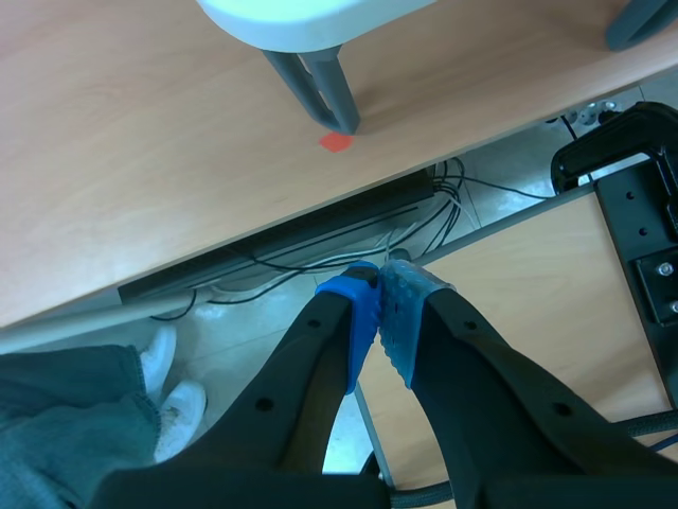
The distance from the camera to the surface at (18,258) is 433 mm.
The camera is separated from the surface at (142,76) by 412 mm.
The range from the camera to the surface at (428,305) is 102 mm.
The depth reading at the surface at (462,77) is 362 mm.
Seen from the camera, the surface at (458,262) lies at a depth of 355 mm.
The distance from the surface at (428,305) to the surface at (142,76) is 428 mm.
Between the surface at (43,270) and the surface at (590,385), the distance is 536 mm.
